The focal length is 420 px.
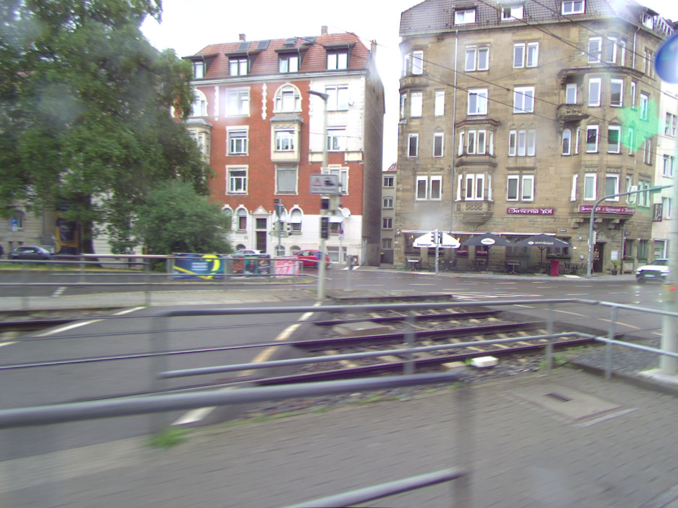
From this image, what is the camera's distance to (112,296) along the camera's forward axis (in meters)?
9.86

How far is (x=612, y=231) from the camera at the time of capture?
32809mm

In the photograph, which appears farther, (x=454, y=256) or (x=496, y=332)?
(x=454, y=256)

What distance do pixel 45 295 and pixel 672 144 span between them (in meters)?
11.7

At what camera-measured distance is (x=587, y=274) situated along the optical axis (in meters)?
26.7

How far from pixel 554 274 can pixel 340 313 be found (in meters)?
21.2

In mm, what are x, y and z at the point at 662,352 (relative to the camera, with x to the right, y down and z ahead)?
(3764, 1098, 4747)

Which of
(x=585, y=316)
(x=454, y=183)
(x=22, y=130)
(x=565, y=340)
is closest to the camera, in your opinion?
(x=565, y=340)

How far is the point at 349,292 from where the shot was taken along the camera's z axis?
11.3 m

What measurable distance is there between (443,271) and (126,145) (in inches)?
780

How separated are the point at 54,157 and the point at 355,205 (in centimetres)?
2392

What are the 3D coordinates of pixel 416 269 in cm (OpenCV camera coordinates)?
(555, 104, 2972)

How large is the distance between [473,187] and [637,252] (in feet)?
51.1

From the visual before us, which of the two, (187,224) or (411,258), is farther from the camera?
(411,258)

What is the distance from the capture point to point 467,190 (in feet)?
134

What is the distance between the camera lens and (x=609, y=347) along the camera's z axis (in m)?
6.04

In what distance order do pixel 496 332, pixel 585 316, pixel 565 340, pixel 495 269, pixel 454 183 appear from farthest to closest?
1. pixel 454 183
2. pixel 495 269
3. pixel 585 316
4. pixel 496 332
5. pixel 565 340

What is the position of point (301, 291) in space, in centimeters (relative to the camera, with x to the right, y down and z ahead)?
(-100, 99, 1144)

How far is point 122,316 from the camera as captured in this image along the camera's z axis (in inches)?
305

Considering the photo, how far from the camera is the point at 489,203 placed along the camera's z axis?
33.8m

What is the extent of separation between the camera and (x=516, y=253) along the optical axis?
33654 millimetres

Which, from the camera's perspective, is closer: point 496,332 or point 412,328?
point 412,328

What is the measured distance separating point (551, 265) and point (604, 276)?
373 centimetres
